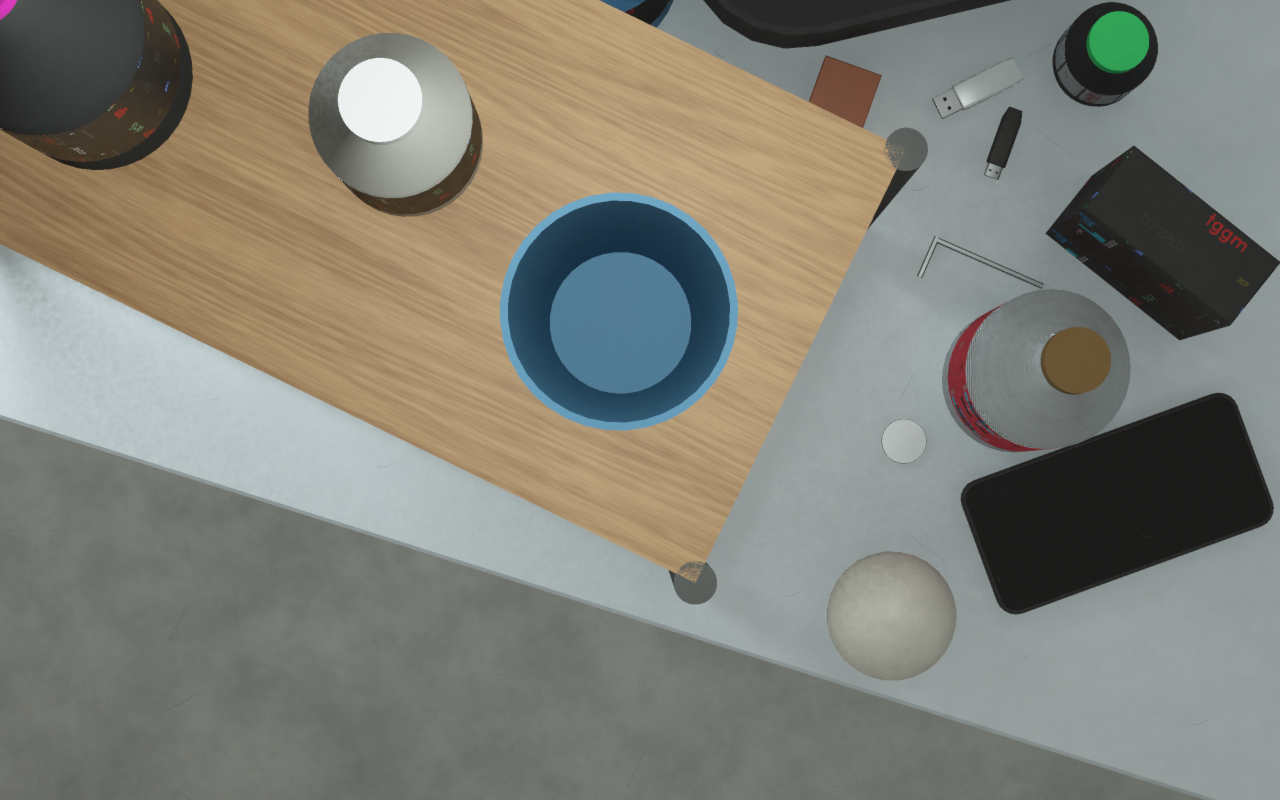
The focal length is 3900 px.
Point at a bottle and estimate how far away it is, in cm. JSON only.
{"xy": [1105, 54], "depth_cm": 195.6}
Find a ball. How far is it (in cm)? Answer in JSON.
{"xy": [891, 616], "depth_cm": 197.9}
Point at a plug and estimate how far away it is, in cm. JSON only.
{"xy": [1003, 142], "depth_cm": 204.6}
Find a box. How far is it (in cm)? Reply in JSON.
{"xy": [1162, 246], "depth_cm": 187.0}
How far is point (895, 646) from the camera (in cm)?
198.2
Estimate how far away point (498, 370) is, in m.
1.55
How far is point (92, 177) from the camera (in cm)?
155.5
